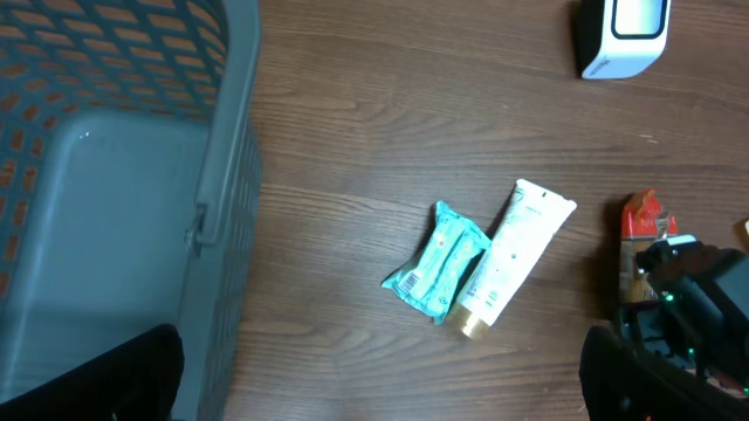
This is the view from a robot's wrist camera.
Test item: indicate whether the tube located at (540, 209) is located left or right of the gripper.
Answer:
right
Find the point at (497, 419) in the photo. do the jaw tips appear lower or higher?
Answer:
higher
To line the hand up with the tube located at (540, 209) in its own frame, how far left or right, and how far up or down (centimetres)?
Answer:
right 19.9 cm, then down 12.9 cm
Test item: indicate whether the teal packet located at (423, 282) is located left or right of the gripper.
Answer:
right
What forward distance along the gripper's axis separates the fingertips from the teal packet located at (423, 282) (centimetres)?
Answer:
roughly 29.1 cm
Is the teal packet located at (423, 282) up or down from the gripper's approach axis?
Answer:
down
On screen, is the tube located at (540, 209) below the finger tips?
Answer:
no
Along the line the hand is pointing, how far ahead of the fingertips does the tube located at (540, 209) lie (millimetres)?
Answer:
roughly 346 mm
